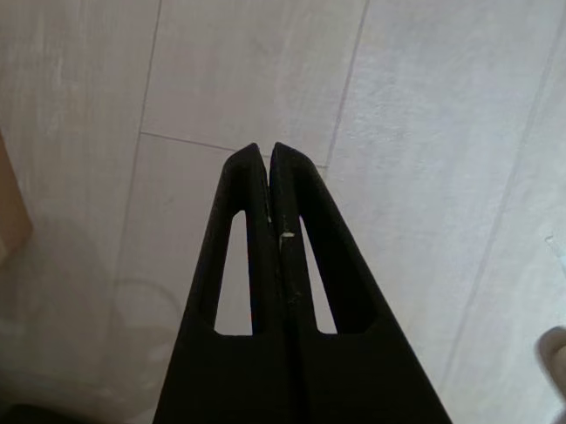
In this image, the depth of the surface at (151,349) is roughly 0.653 m.
In this image, the depth of the surface at (12,55) is roughly 0.536 m.
In this image, the depth of the surface at (548,6) is roughly 0.595 m.
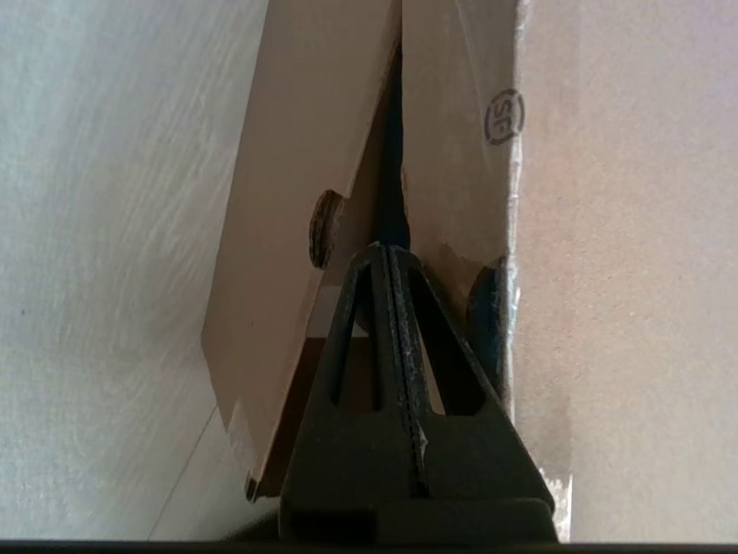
In this image, the depth of the surface at (171,393) is roughly 0.345 m.
In this image, the depth of the surface at (159,152) is roughly 0.258 m.
In this image, the depth of the surface at (154,362) is roughly 0.325 m.
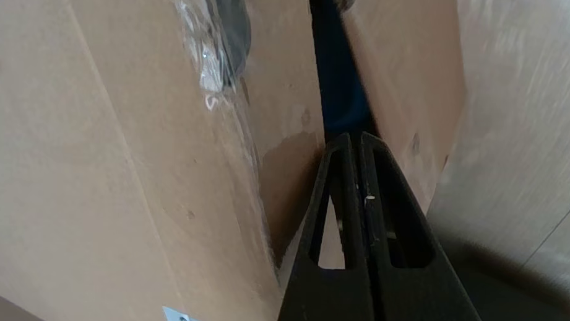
In this image, the depth of the surface at (551,58) is roughly 0.226 m.
In this image, the depth of the surface at (170,248) is roughly 0.144 m.
In this image, the depth of the surface at (162,222) is roughly 0.138 m.
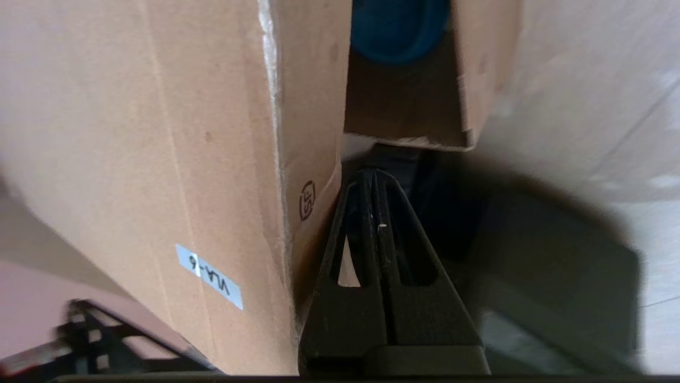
In this image, the depth of the surface at (636,244) is roughly 0.403 m.
In this image, the depth of the surface at (541,332) is roughly 0.268 m.
In this image, the depth of the surface at (576,270) is roughly 0.336 m.
